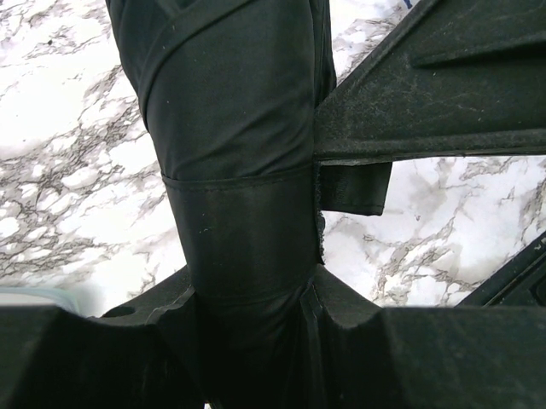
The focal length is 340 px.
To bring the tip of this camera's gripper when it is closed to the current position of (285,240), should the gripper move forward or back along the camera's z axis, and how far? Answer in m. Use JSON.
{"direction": "back", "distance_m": 0.067}

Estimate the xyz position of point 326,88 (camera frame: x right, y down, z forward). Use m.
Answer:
(0.016, -0.038, 0.105)

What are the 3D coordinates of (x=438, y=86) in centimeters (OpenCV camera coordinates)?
(4.3, -3.2, 8.7)

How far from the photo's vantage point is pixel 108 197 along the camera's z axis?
0.377m

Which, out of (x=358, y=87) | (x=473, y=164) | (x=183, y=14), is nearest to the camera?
(x=183, y=14)

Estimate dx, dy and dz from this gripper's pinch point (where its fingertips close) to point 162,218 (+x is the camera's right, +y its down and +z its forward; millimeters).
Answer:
(-121, -7, 229)

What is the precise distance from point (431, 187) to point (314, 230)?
375 mm

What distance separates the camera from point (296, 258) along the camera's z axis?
3.39 inches

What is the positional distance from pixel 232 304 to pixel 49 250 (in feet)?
1.202

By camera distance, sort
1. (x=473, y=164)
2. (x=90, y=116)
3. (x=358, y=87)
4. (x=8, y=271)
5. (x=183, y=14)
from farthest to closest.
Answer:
(x=473, y=164)
(x=90, y=116)
(x=8, y=271)
(x=358, y=87)
(x=183, y=14)

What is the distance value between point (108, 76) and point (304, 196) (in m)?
0.418

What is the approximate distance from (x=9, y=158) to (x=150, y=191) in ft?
0.535

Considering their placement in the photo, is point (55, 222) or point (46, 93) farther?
point (46, 93)

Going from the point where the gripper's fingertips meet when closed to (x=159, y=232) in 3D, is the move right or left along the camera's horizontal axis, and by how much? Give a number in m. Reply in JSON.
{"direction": "left", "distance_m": 0.124}

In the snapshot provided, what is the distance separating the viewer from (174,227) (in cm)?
37.8

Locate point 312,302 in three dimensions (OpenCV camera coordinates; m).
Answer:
(0.010, 0.025, 0.087)

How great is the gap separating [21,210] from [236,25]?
1.331 ft

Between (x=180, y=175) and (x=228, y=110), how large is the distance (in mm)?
20

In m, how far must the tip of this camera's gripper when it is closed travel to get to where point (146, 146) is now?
0.299

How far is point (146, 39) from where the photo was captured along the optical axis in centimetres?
7.8

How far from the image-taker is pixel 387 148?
0.090 metres

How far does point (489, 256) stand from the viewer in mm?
406

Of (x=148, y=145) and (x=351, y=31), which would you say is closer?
(x=148, y=145)

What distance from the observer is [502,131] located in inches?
3.24

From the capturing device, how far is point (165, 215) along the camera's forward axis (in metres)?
0.379

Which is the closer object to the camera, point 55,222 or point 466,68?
point 466,68

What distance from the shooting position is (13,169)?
37.4cm
